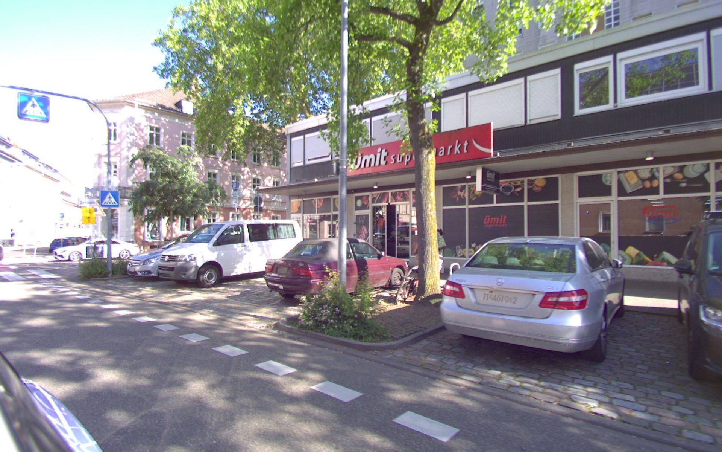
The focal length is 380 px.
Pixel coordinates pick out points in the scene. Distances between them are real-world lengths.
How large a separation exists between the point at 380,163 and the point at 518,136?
4802mm

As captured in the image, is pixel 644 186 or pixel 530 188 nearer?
pixel 644 186

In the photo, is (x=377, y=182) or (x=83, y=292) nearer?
(x=83, y=292)

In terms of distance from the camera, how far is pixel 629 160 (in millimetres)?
10714

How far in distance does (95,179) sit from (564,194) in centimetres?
3391

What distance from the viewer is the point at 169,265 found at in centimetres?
1074

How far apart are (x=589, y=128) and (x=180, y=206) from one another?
15.1 meters

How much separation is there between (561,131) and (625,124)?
5.51 ft

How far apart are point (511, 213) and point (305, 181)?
8517 millimetres

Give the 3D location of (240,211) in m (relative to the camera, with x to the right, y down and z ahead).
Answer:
(-11.77, -1.31, 38.44)

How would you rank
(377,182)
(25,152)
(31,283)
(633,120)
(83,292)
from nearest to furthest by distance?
1. (83,292)
2. (633,120)
3. (31,283)
4. (377,182)
5. (25,152)

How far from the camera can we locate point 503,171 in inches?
513

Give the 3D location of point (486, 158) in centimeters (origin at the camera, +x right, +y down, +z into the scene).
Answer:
(394, -195, 1131)

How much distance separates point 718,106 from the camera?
9516mm

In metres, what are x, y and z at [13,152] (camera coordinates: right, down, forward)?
(-51.68, -10.55, 56.75)

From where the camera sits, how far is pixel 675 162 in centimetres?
1008

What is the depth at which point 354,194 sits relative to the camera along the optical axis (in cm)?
1756

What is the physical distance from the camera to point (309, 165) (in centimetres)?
1966

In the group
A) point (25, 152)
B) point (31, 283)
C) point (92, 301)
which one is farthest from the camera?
point (25, 152)

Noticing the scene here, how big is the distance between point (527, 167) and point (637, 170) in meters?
2.95

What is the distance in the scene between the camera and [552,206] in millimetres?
11997

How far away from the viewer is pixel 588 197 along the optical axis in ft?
37.3

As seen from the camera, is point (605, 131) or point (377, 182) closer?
point (605, 131)
